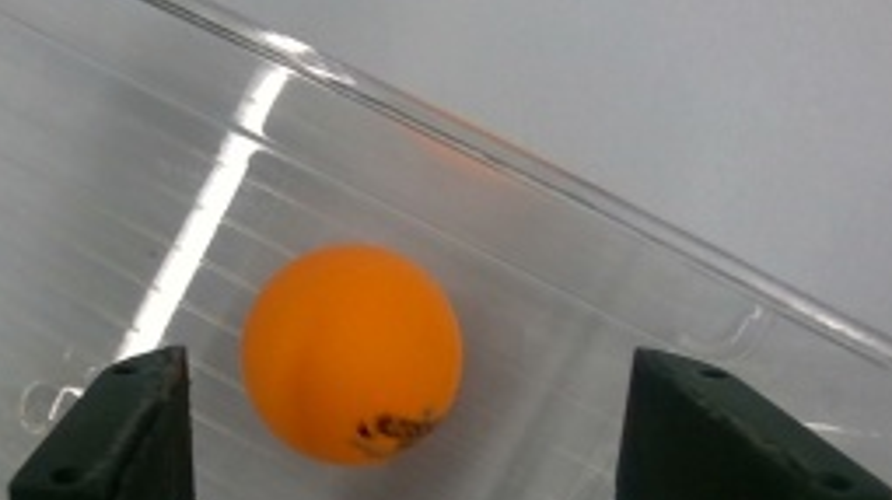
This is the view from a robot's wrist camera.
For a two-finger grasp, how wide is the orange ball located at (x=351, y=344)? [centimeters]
~3.9 centimeters
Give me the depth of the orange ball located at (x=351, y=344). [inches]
~5.0 inches
